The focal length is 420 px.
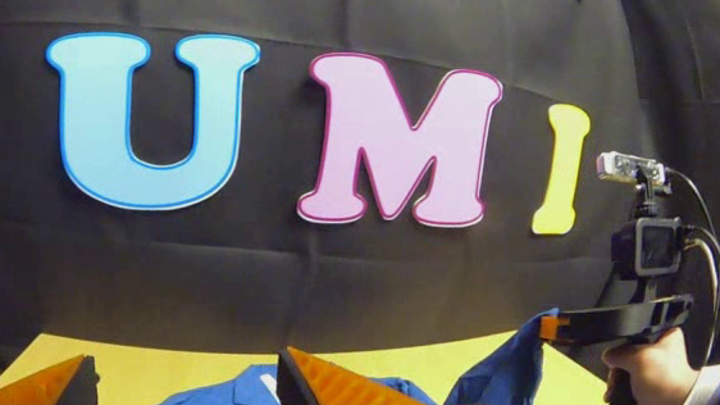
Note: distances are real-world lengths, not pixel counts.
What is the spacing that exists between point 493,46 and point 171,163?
2.055 ft

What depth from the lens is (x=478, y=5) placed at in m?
0.675

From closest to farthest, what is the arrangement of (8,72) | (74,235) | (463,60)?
1. (8,72)
2. (74,235)
3. (463,60)

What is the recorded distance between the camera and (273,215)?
2.109ft

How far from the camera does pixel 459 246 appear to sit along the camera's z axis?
0.807m

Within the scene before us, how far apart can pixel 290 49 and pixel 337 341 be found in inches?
24.40

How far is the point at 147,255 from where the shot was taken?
0.585 meters

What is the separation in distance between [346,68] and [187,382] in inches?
25.82

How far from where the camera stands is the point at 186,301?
0.641 metres

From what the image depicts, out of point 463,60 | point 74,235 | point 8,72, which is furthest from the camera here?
point 463,60

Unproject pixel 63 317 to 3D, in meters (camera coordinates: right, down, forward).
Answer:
(-0.507, 0.252, 0.567)

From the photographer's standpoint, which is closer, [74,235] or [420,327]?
[74,235]

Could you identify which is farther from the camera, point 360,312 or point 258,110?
point 360,312

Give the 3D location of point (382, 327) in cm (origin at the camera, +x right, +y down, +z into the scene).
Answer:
(6.3, 28.6, 82.2)

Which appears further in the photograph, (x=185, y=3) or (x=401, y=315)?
(x=401, y=315)

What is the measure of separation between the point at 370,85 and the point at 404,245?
0.325 metres

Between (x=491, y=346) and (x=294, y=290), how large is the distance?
21.28 inches

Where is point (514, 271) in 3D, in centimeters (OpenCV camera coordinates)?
(36.7, 17.0, 88.4)

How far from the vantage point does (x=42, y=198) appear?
486 mm

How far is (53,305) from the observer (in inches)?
21.72

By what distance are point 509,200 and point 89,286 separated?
0.812 meters

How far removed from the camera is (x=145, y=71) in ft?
1.599

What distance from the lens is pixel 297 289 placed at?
28.03 inches
